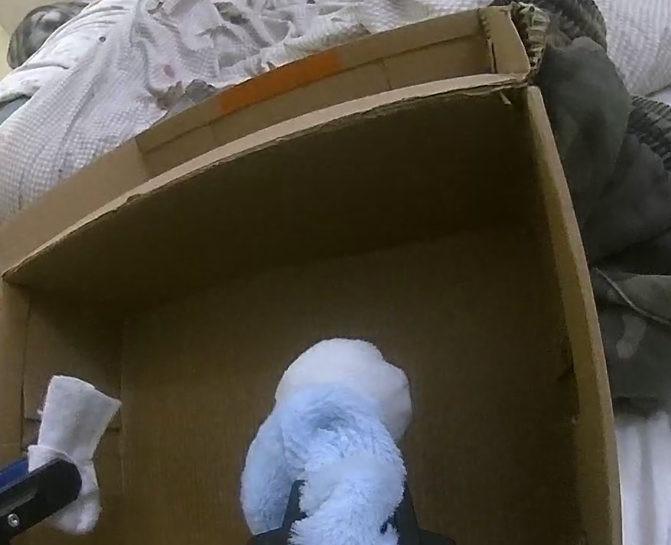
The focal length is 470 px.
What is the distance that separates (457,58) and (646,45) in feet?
0.669

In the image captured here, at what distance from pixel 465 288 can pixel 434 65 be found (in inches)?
6.53

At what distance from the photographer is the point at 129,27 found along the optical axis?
0.627 metres

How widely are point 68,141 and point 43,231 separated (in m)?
0.256

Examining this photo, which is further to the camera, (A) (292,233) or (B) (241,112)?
(B) (241,112)

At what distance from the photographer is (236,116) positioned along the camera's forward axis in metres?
0.344

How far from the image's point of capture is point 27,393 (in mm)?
226

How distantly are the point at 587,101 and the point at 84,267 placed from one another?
263 millimetres

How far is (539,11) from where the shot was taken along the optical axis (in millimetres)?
133

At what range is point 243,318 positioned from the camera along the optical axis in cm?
27.1

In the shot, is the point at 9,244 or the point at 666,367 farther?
the point at 9,244

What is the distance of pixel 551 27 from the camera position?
7.50 inches

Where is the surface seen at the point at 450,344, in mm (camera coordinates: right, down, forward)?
(55, 33, 217)

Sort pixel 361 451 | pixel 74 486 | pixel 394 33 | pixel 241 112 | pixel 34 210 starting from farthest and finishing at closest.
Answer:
pixel 241 112 > pixel 394 33 > pixel 34 210 > pixel 74 486 > pixel 361 451

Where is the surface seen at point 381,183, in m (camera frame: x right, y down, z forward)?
(0.018, -0.037, 0.188)

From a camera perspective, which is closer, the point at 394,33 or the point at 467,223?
the point at 467,223

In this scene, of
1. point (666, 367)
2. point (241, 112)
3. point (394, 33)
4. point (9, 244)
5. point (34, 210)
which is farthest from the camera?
point (241, 112)

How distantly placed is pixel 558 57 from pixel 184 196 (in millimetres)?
175

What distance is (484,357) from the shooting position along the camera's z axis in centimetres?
20.8

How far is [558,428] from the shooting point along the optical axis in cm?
18.0

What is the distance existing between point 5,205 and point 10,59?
796 millimetres

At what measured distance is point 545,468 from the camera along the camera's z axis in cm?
17.6

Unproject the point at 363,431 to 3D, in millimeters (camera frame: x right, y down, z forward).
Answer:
(6, 36, 104)
